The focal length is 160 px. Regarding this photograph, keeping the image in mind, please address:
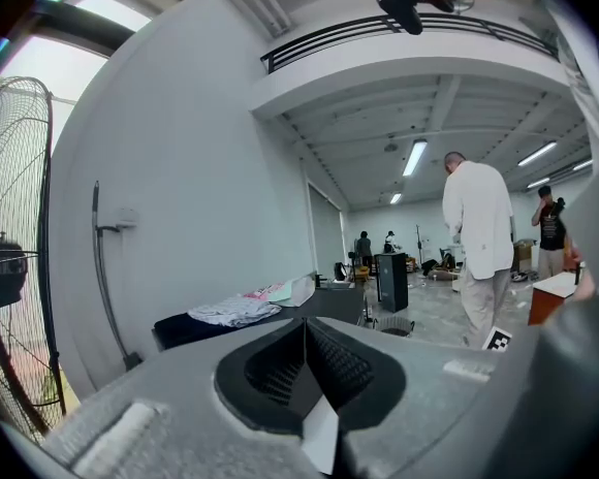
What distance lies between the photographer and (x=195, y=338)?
11.42 inches

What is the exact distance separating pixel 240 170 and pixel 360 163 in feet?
8.551

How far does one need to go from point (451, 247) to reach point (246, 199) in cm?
617.3

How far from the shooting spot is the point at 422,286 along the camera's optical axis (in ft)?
10.395

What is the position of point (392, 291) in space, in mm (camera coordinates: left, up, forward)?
(-1625, -914, 2379)

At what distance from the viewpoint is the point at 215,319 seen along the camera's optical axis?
369mm

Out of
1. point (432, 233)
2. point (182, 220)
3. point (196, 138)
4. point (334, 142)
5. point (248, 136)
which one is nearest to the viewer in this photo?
point (182, 220)

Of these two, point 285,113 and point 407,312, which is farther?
point 407,312

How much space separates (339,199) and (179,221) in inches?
172.45

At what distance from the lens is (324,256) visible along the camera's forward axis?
3294 mm

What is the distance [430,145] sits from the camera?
2.036m

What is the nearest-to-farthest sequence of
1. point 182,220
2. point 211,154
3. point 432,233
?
point 182,220 → point 211,154 → point 432,233

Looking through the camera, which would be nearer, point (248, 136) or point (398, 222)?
point (248, 136)

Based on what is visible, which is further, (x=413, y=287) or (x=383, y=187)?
(x=383, y=187)

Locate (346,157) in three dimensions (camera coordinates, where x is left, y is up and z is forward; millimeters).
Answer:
(-850, 1515, 2598)

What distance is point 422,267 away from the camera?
3837 millimetres

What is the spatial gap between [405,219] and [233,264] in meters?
5.207

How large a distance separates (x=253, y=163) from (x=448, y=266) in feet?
17.045

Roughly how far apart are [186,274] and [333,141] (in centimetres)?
249.2

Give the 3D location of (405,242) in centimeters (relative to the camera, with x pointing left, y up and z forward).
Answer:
(-338.7, -7.6, 438.8)

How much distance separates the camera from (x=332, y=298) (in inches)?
20.95

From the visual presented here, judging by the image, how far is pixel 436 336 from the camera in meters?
1.413

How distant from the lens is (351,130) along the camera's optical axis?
6.187 feet
